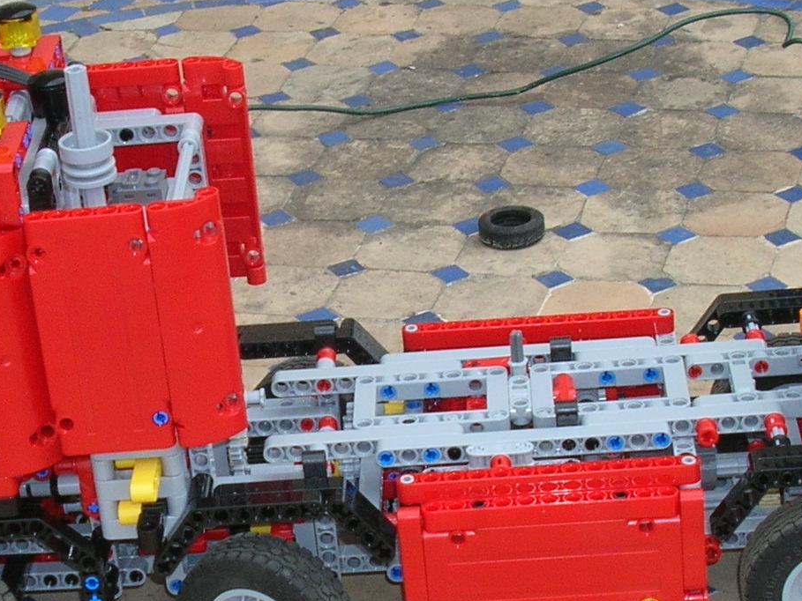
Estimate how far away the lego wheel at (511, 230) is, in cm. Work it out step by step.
Edges: (477, 227), (545, 227)
True size ≈ 3.3 cm
Size in pixels = 545 - 477 = 68 px
Focal length ≈ 2450 px
Depth = focal length * true size / size in pixels = 2450 * 3.3 / 68 = 118.9 cm
